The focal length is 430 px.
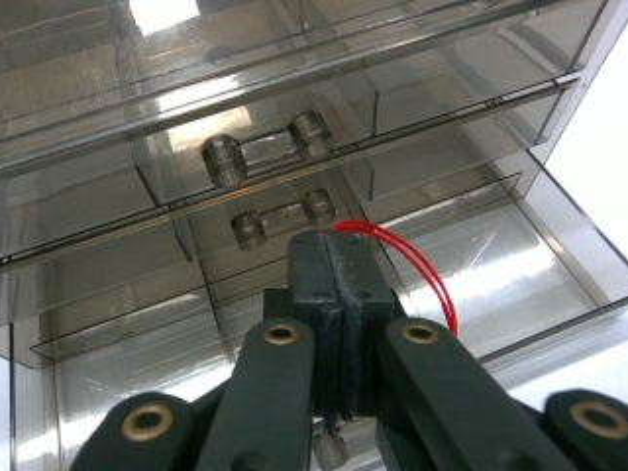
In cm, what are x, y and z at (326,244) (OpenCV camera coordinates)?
(0.3, 0.2, 11.0)

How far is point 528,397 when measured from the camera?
0.162m

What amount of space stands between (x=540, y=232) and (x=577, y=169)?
4.7 centimetres

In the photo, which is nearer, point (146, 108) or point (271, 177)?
point (146, 108)

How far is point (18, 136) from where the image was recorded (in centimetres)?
10.4

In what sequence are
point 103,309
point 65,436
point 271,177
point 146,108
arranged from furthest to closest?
point 103,309 → point 65,436 → point 271,177 → point 146,108

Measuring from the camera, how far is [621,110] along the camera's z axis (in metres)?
0.241

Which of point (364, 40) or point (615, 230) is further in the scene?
point (615, 230)

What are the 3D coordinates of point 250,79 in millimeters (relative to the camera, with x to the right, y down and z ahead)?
(-16, -40, 108)

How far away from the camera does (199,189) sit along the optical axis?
0.424 feet

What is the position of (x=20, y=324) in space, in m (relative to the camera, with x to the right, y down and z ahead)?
(-0.112, 0.034, 0.155)

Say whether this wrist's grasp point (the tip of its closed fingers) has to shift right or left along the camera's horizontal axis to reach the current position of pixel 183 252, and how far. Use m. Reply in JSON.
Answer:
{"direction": "left", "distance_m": 0.049}

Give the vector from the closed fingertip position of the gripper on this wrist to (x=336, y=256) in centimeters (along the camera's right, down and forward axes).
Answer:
(0.2, -0.3, -1.6)

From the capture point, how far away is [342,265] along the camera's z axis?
9.3 centimetres

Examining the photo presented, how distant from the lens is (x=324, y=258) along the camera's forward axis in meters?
0.099

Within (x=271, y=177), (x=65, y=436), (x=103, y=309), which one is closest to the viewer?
(x=271, y=177)

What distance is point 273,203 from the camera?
14.4 centimetres

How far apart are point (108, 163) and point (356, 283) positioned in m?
0.073

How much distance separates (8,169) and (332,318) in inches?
3.43

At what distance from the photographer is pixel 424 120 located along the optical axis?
5.62 inches

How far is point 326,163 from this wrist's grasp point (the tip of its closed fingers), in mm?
40

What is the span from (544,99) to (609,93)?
0.431 feet

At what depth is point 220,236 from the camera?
0.150 metres

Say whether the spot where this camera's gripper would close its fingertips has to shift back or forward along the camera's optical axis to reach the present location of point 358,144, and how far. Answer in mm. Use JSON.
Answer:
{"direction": "forward", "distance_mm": 25}

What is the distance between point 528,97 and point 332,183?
2.92 inches

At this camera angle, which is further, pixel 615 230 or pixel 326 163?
pixel 615 230

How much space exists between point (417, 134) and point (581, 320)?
82 mm
